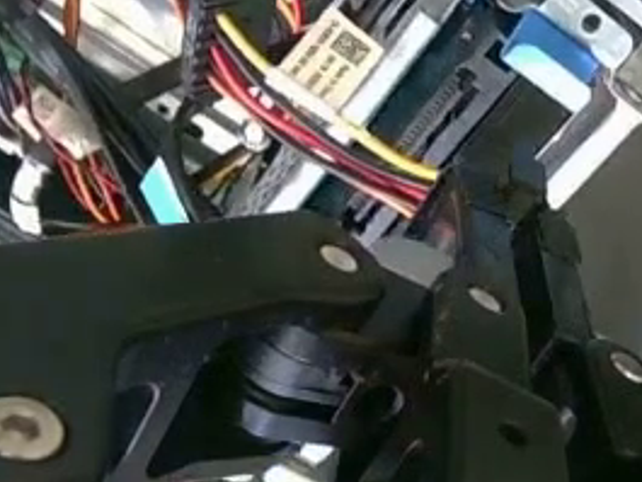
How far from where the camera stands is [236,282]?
99 millimetres

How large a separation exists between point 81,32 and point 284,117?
186mm

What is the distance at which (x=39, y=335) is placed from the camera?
81 mm

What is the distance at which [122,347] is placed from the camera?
84 mm

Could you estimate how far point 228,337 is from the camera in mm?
98

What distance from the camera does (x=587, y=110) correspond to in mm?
177

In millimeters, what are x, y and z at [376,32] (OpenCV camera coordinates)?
(12, -45, 212)

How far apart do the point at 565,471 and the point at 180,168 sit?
120mm

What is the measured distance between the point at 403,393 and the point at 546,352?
0.03 meters

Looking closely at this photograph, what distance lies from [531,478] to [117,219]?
0.23 meters

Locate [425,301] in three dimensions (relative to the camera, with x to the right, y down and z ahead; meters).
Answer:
(0.013, 0.007, 0.118)

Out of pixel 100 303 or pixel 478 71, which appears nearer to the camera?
pixel 100 303

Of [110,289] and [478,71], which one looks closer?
[110,289]

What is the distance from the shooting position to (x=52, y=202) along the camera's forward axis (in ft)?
0.95

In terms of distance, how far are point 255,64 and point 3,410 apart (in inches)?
4.39

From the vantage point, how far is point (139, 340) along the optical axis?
86mm

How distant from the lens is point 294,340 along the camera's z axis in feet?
0.34

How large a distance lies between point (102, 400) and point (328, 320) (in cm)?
3.4

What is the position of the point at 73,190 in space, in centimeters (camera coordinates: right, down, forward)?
(-7.2, -1.5, 29.4)

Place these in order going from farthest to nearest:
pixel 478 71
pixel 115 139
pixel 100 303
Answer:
pixel 115 139
pixel 478 71
pixel 100 303

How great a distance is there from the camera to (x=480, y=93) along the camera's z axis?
0.17 m

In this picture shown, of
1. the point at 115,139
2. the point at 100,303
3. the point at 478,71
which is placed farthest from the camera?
the point at 115,139

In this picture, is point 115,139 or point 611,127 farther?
point 115,139
